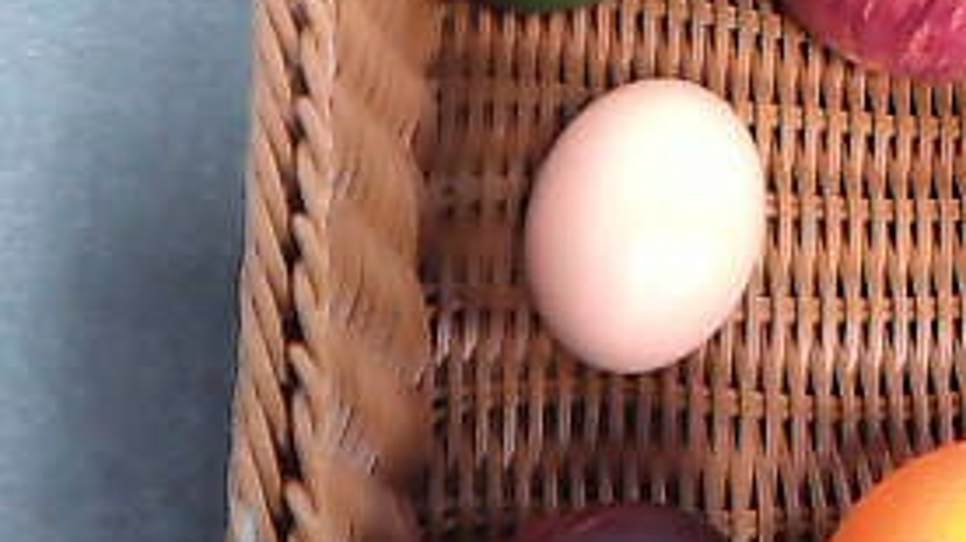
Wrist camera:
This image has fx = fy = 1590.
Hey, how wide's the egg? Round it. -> About 4 cm
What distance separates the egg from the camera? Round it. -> About 28 cm
